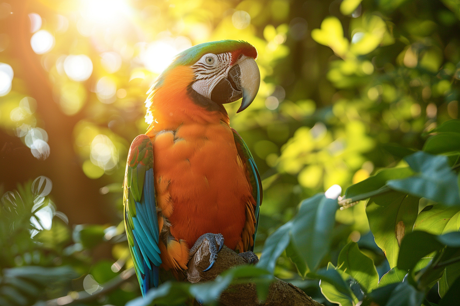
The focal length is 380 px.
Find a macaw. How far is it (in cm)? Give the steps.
Location: (193, 165)
Edge pixels: (156, 286), (217, 42)
Apparent span = √((217 - 156)² + (286 - 42)²) = 252 px
True span ≈ 31.0 cm
Distance = focal length × true span / apparent span = 380 × 31.0 / 252 = 46.7 cm
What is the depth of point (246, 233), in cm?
49.8
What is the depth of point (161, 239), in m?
0.452
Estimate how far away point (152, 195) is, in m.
0.449
